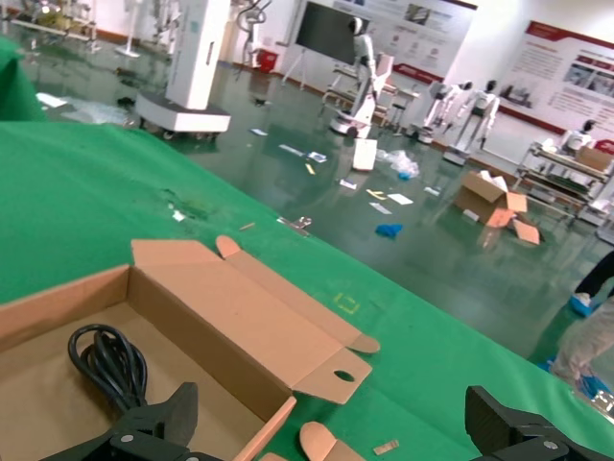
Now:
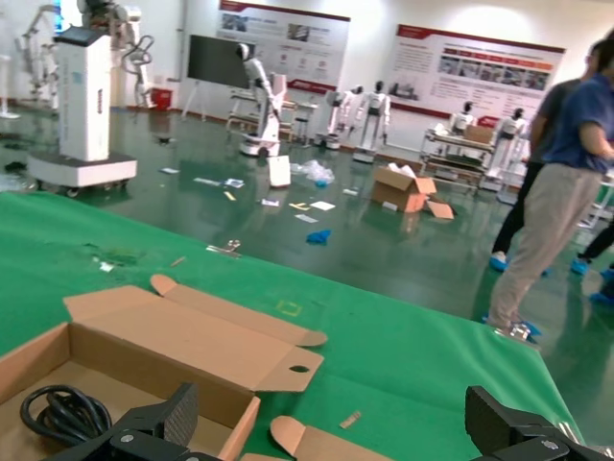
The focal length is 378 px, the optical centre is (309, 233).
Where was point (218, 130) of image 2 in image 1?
[313, 101]
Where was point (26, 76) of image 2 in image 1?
[152, 20]
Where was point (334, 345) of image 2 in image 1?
[386, 356]
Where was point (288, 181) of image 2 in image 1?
[370, 167]
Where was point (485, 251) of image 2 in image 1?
[566, 287]
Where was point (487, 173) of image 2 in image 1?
[591, 203]
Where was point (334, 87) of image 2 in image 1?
[441, 79]
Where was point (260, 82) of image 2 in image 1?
[366, 60]
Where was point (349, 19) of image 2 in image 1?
[476, 7]
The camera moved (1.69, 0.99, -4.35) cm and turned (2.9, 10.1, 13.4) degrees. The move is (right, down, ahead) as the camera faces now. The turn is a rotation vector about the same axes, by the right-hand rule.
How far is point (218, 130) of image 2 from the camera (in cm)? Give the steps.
Same point in image 1: (313, 101)
Lens distortion: small
Without the rotation = (313, 101) rotated by (-2.9, -10.1, -13.4) degrees = (218, 130)
Disparity in x = 218 - 218 = 0 px, too small to triangulate
Estimated depth: about 668.0 cm
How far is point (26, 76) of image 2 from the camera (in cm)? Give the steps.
Same point in image 1: (152, 20)
Lens distortion: small
Without the rotation = (152, 20) rotated by (-2.9, -10.1, -13.4) degrees = (24, 76)
Disparity in x = 24 - 26 = -2 px, too small to triangulate
Estimated depth: about 566.4 cm
